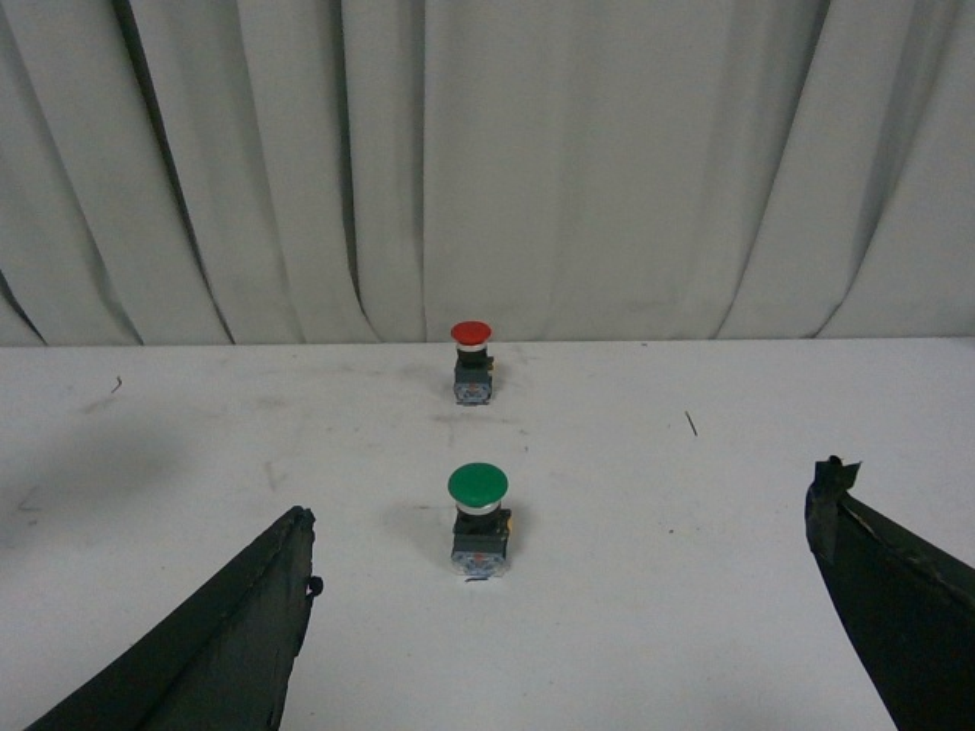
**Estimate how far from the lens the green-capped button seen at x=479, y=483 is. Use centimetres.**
38.7 centimetres, roughly.

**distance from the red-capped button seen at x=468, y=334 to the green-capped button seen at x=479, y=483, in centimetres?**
It's about 21.4 centimetres.

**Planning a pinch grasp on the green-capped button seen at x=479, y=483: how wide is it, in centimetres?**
It measures about 3.7 centimetres.

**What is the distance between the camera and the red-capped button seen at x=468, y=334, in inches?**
Its depth is about 22.5 inches.

